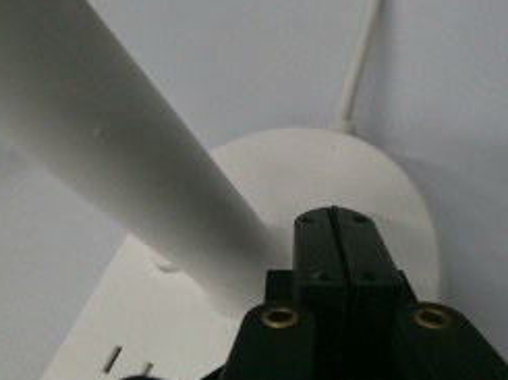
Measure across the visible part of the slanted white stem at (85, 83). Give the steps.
Actual span: about 2.0 cm
Edge pixels: (33, 154), (117, 41)
Span in pixels = sqrt((117 - 33)^2 + (154 - 41)^2) = 141 px
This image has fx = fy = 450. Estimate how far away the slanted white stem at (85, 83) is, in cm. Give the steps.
Distance from the camera = focal length * actual span / span in pixels = 450 * 2.0 / 141 = 6.4 cm
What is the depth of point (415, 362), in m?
0.06
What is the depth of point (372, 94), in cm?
17.9
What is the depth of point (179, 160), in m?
0.08
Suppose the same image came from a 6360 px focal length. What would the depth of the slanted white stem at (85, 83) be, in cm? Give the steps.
Distance from the camera = focal length * actual span / span in pixels = 6360 * 2.0 / 141 = 90.2 cm
